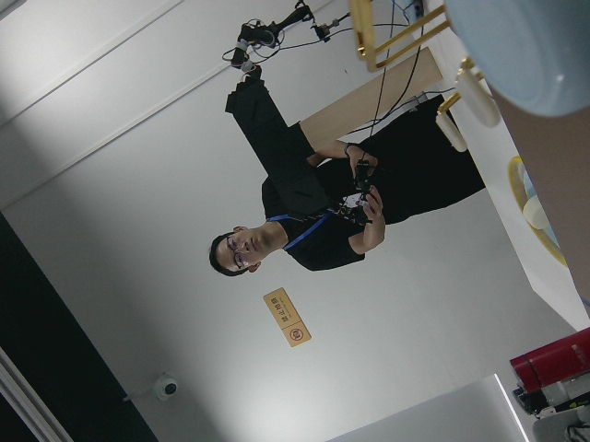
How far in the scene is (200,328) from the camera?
2.814 metres

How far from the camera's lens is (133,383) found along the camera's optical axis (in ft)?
9.678

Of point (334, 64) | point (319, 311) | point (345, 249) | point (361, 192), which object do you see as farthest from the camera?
point (319, 311)

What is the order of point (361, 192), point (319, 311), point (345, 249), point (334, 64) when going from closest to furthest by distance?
point (361, 192)
point (345, 249)
point (334, 64)
point (319, 311)

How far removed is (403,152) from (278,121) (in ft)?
2.141

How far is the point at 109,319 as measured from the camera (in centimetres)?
286.2

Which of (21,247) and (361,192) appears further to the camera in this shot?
(21,247)

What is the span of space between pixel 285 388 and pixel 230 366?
391 mm

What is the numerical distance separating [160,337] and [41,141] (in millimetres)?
1446

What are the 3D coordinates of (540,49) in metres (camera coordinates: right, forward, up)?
(0.055, 0.096, 0.039)

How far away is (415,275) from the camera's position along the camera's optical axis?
2.621 meters

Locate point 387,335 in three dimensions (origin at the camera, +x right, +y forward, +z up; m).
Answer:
(0.588, 2.715, -0.717)

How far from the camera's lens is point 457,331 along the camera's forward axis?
267.3 cm

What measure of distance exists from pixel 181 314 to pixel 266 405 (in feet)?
2.781

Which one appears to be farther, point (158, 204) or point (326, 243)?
point (158, 204)

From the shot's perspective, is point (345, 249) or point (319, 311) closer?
point (345, 249)

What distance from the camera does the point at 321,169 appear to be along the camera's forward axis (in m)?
1.701

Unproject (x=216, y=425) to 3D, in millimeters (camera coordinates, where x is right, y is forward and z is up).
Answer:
(-545, 2955, -1406)

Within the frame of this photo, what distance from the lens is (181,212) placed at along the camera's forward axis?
2.652 metres

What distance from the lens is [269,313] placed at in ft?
9.027

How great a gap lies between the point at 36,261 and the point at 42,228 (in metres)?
0.231

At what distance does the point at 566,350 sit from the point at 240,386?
2435 millimetres

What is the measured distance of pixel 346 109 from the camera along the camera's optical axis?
1179 millimetres
